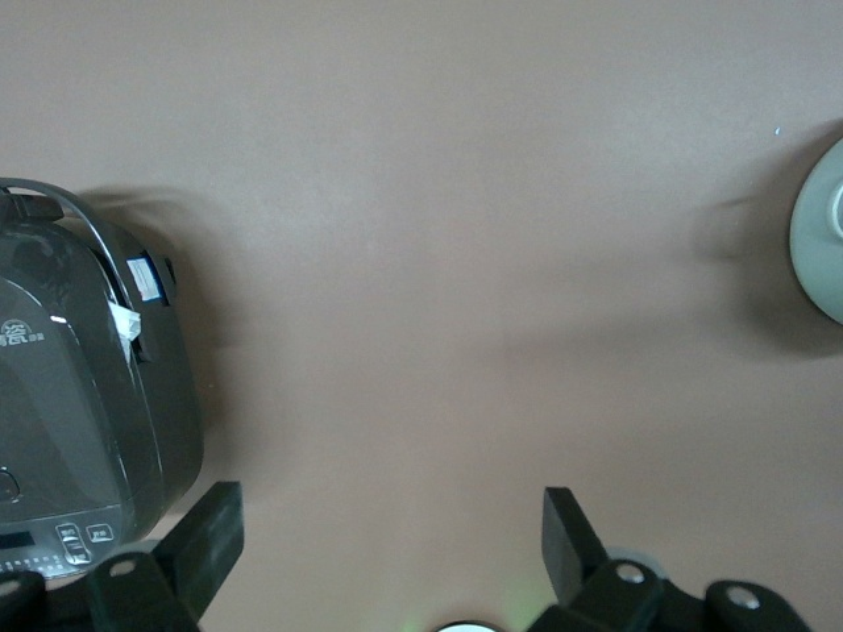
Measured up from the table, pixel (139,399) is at 15.1 cm.
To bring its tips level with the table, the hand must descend 45.1 cm.
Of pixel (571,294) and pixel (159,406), pixel (159,406) is higher.
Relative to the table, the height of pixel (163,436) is 12.9 cm.
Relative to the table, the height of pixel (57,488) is 18.5 cm.
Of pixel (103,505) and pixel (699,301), pixel (699,301) is lower.
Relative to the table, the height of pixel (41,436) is 18.7 cm.
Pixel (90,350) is 17.8 cm above the table.
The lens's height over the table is 60.2 cm.
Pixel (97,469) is 18.6 cm above the table.
